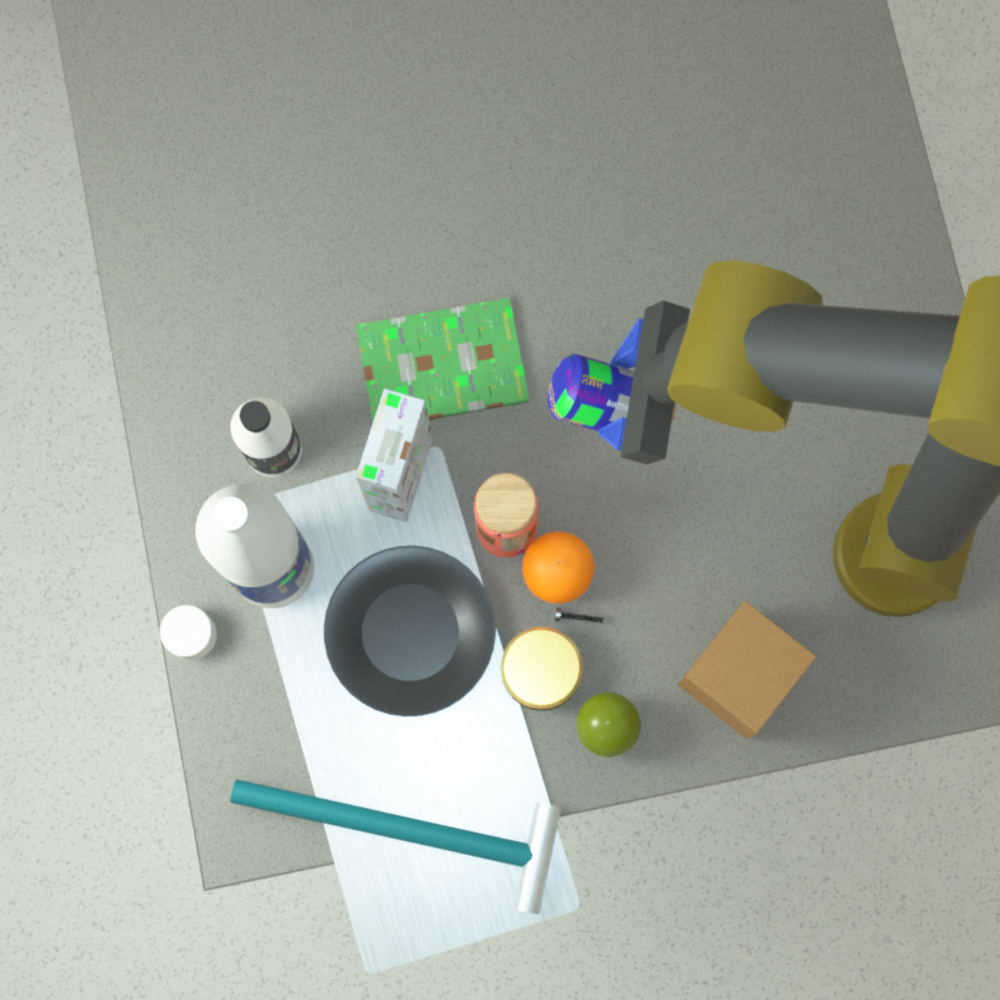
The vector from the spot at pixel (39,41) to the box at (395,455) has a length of 1.61 m.
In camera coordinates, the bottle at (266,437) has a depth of 1.89 m.
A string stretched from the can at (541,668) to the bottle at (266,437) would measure 0.37 m.
